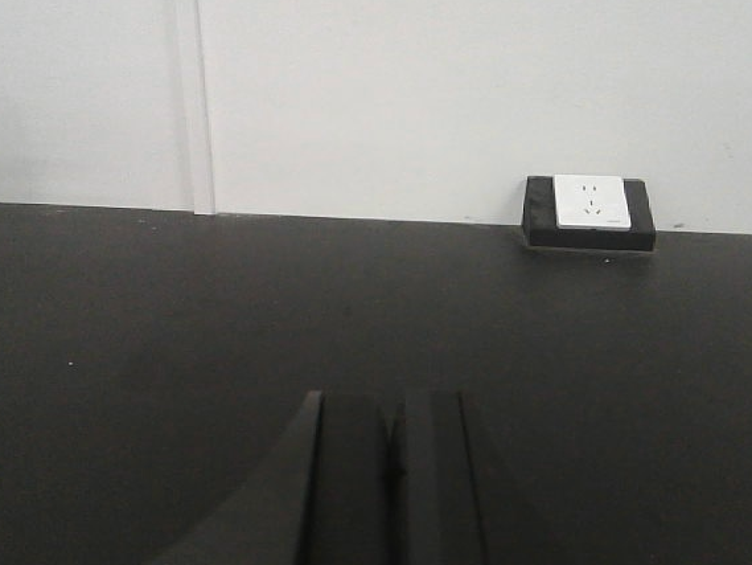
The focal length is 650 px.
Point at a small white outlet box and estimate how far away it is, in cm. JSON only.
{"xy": [588, 200], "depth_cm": 79.3}
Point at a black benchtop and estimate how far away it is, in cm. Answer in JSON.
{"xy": [650, 388], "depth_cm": 48.6}
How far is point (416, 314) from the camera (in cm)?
59.2
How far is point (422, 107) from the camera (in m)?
0.81
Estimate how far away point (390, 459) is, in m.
0.10
